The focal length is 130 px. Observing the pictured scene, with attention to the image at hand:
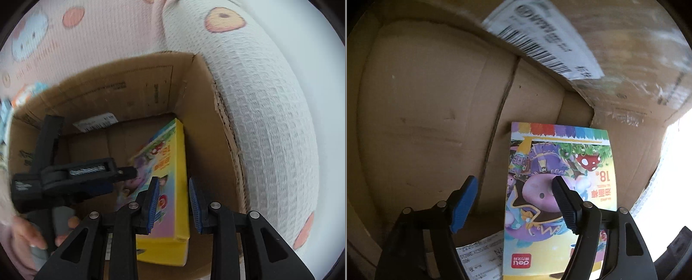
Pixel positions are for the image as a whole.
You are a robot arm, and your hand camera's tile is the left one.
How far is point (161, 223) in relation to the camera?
100 mm

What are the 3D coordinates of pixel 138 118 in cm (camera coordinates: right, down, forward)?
(-6.8, -5.4, 26.8)

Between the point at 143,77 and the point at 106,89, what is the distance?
0.051 metres

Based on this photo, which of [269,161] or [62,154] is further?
[62,154]

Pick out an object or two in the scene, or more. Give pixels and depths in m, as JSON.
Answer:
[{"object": "open cardboard box", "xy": [129, 86], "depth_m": 0.157}]

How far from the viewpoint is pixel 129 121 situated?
265mm

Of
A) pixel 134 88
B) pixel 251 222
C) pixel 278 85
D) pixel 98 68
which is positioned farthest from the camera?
pixel 134 88

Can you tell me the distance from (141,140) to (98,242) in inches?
8.78

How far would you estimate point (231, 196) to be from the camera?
4.48 inches

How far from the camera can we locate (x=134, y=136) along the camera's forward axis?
263 millimetres

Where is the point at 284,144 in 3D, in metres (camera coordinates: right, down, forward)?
(0.098, 0.000, 0.084)

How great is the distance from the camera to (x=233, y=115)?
0.386 ft

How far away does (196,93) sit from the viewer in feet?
0.490

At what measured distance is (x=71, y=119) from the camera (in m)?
0.176

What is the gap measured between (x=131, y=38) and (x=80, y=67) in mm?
167

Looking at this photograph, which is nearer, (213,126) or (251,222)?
(251,222)

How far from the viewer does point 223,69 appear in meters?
0.115

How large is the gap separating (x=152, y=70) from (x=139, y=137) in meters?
0.149
